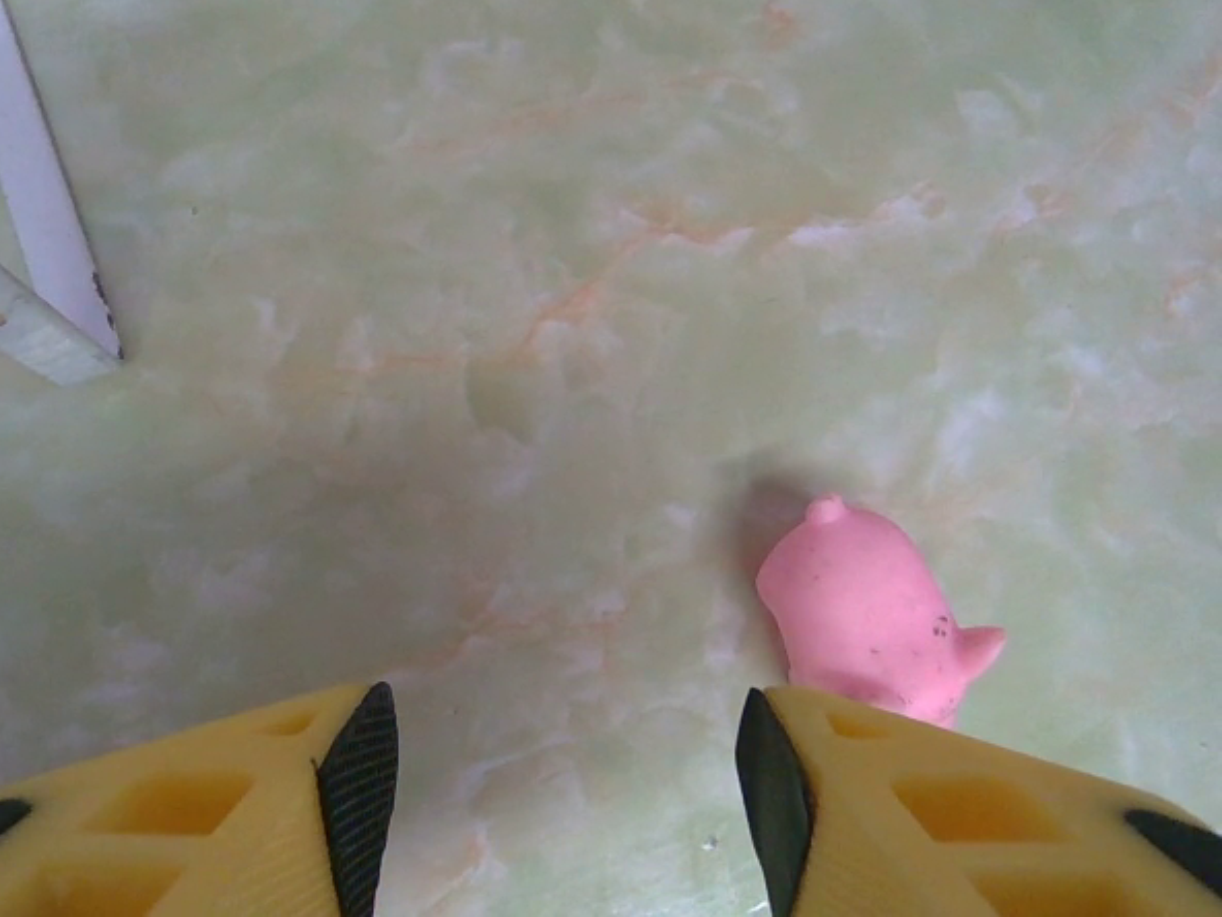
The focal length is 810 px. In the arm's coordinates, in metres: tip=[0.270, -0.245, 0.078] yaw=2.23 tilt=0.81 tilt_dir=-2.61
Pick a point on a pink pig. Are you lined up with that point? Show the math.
Pink pig: pixel (872, 633)
Where the gripper would land if it went straight down: (527, 669)
Error right in the image ≈ 0.058 m
Error up in the image ≈ 0.007 m
Image right, in the arm's axes = (cos(yaw), sin(yaw)) = (cos(2.23), sin(2.23)) = (-0.612, 0.790)
Image up, in the arm's axes = (-sin(yaw), cos(yaw)) = (-0.790, -0.612)
Move = error right × image right + error up × image up = 0.058 × (-0.612, 0.790) + 0.007 × (-0.790, -0.612) = (-0.041, 0.042) m
Goal = tip + move = (0.270, -0.245) + (-0.041, 0.042) = (0.229, -0.203) m
Length of the move = √((-0.041)² + 0.042²) = 0.059 m
Lined up (within 0.02 m)? 0.059 ≥ 0.02, so no
